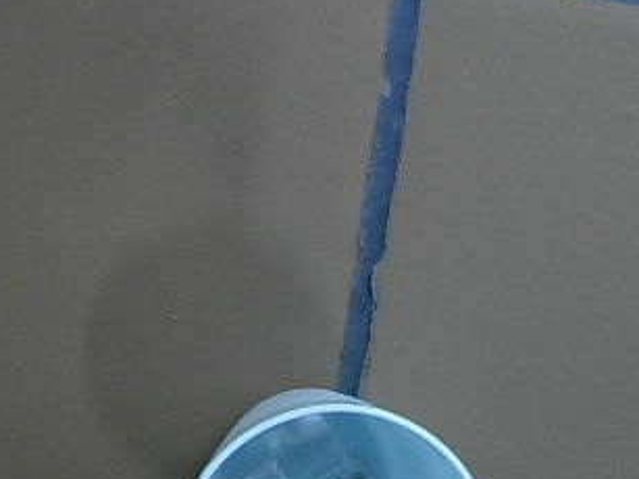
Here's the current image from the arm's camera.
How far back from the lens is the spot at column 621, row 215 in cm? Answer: 31.9
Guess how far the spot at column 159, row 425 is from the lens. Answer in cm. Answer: 30.6
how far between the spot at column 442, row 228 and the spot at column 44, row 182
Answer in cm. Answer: 12.7
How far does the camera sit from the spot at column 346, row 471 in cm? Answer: 30.7
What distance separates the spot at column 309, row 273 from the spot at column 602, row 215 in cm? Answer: 9.8
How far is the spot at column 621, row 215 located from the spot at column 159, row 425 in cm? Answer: 16.4
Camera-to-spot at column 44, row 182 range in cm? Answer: 30.1
